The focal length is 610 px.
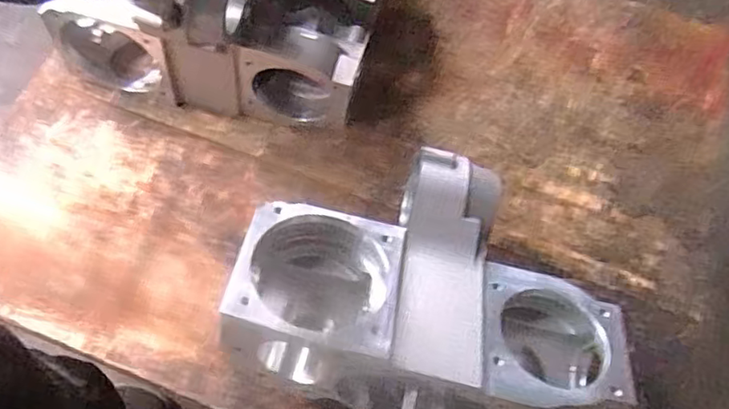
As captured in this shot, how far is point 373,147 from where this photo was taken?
95.8 cm

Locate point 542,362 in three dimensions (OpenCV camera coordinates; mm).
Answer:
(219, 198, 802)

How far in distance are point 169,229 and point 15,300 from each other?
0.221 meters

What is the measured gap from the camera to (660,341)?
898mm

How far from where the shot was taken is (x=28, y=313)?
772mm

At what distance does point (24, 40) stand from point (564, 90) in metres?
1.313

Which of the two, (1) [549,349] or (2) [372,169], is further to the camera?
(2) [372,169]

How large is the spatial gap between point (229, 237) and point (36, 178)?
0.305 metres

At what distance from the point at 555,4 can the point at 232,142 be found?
0.643 metres

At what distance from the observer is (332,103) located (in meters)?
0.953

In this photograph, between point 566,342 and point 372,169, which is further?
point 372,169

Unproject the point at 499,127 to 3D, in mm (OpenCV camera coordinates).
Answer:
(216, -125, 1006)

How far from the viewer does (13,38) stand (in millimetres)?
1473

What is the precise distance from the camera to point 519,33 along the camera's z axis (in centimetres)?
108.0

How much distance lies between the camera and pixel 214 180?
0.903 m

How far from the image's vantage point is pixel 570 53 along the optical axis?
1075 millimetres

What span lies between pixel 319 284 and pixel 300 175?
0.206m

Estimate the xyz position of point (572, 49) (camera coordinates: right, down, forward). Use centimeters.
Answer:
(35.7, -27.1, 108.1)

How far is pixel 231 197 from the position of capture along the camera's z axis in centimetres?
89.6

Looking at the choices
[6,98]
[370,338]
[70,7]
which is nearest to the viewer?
[370,338]

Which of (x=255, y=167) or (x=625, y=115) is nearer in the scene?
(x=255, y=167)

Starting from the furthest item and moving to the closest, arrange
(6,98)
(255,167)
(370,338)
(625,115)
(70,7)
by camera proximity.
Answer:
(6,98)
(625,115)
(255,167)
(70,7)
(370,338)

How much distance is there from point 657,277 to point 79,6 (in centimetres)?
88.9
